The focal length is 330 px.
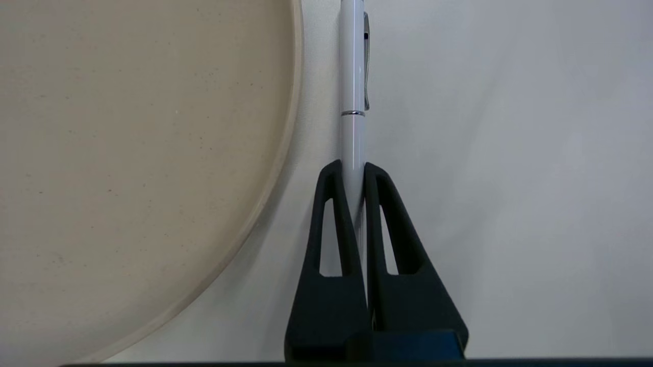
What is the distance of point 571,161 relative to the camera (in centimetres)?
15.5

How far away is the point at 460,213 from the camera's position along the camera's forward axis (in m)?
0.149

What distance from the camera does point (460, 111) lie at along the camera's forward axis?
0.471ft

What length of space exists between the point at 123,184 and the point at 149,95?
34mm

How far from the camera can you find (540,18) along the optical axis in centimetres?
14.5

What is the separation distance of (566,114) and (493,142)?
3.9cm

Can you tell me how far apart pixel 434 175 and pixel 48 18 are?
155 millimetres

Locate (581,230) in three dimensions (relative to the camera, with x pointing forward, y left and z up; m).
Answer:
(0.159, -0.122, -0.021)

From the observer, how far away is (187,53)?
0.388 feet

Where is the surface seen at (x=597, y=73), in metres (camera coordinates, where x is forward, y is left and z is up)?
(0.152, -0.124, 0.054)

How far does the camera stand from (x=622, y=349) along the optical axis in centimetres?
17.1

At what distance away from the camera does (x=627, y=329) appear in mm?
170

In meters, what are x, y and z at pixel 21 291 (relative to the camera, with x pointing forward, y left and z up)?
(0.116, 0.110, -0.037)

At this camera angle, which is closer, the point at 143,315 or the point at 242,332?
the point at 143,315

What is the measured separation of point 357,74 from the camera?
115mm

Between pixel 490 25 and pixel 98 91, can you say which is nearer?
pixel 98 91

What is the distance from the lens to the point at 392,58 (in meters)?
0.136

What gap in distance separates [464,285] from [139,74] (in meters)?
0.161

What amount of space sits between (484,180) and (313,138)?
0.262 feet

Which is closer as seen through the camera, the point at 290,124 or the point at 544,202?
the point at 290,124

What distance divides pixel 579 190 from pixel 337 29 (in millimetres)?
136
